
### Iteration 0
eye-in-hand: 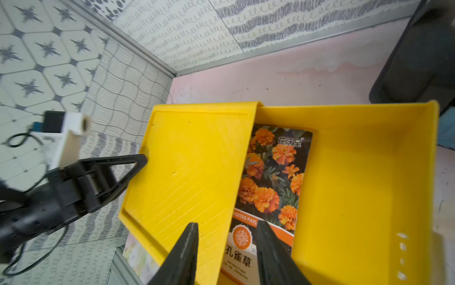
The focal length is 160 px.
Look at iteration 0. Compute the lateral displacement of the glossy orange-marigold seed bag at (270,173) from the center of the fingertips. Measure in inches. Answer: right: 2.1

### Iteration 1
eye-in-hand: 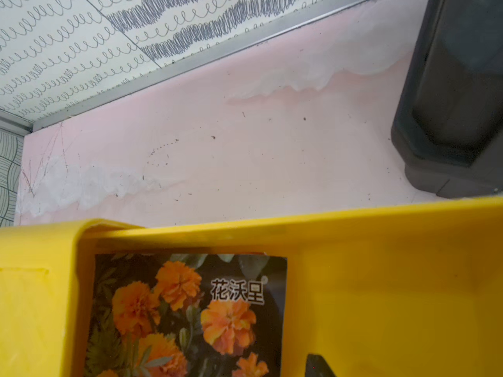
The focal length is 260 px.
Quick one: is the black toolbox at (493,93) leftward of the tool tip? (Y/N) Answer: N
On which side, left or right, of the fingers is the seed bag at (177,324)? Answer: left

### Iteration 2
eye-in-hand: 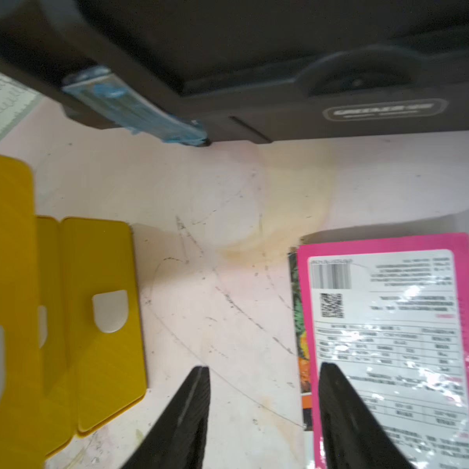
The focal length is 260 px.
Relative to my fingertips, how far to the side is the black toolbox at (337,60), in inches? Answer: right: 1.1

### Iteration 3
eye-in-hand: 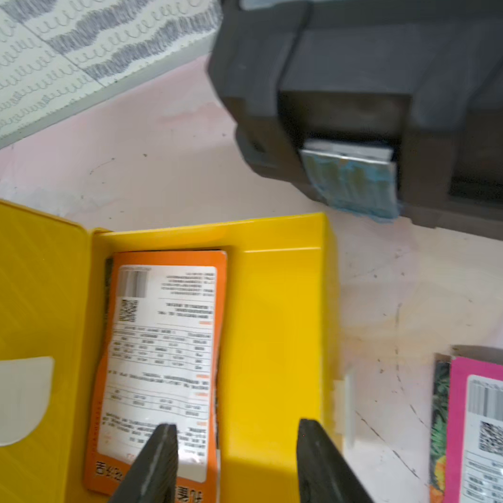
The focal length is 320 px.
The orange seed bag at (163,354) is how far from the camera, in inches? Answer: 9.5
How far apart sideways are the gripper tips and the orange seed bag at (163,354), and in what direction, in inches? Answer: left: 2.2

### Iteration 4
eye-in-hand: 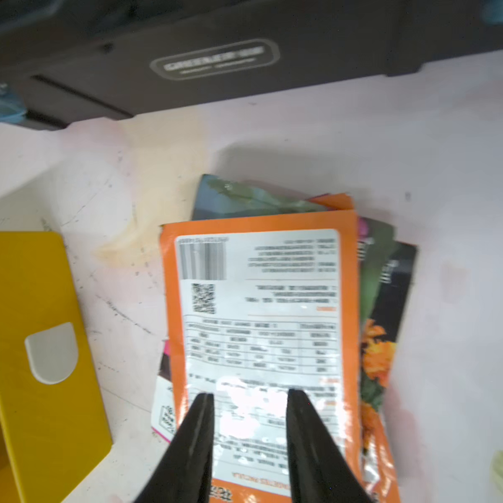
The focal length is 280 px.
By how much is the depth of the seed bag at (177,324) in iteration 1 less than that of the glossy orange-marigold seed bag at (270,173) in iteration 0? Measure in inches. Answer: 2.7
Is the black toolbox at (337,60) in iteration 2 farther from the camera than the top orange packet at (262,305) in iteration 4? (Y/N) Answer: N
